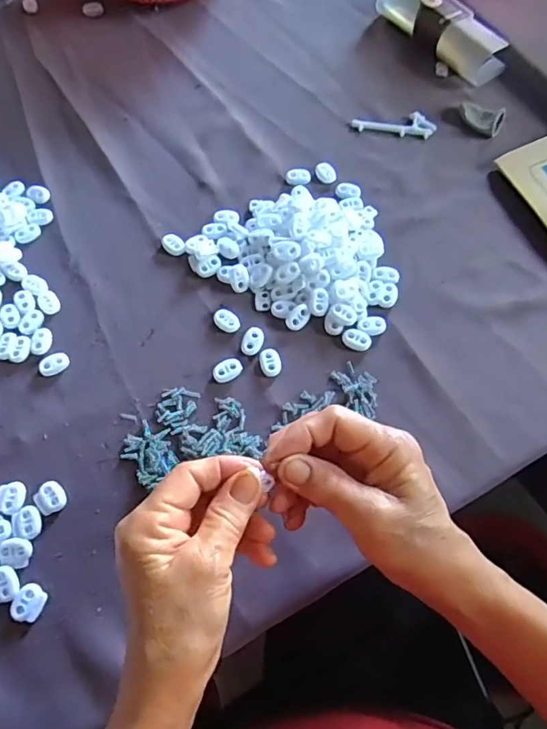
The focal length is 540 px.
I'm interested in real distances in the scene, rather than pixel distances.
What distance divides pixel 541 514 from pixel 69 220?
795 mm

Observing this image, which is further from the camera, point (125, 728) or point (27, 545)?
point (27, 545)

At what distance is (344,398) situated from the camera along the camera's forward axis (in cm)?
40.4

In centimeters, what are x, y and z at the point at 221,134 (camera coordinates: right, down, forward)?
(-5.1, -22.6, 53.6)

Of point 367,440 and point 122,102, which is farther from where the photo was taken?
point 122,102

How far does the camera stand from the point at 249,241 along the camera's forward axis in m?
0.465

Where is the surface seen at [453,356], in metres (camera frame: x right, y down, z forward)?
(0.140, -0.006, 0.421)

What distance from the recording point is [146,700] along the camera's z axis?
0.226 m

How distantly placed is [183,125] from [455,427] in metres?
0.391

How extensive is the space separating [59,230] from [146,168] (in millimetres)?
102

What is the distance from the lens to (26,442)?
39.0 cm

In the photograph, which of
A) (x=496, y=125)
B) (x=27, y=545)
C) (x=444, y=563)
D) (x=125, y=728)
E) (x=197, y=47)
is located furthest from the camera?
(x=197, y=47)

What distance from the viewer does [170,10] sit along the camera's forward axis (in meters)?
0.633

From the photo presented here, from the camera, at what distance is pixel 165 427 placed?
1.290 feet

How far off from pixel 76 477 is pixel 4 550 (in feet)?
0.211

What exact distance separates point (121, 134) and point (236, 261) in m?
0.197

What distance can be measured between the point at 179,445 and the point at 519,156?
39.8 cm

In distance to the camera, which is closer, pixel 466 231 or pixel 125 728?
pixel 125 728

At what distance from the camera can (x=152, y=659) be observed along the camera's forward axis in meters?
0.229

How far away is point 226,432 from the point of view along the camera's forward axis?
0.391 metres

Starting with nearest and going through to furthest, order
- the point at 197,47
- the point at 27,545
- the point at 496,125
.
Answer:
the point at 27,545, the point at 496,125, the point at 197,47

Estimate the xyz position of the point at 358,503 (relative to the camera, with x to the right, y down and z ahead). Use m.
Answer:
(0.042, 0.069, 0.267)

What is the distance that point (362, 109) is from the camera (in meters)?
0.551
